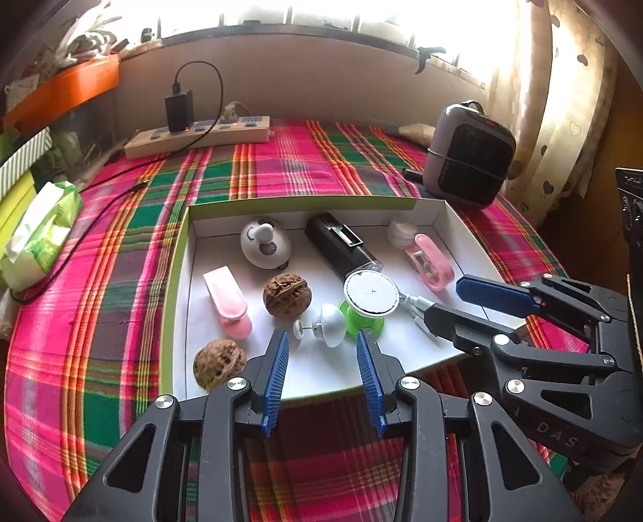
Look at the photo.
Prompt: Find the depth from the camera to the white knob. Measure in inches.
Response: 5 inches

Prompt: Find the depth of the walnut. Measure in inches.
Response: 6 inches

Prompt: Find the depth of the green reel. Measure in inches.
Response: 5 inches

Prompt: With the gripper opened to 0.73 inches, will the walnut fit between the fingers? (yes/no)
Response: No

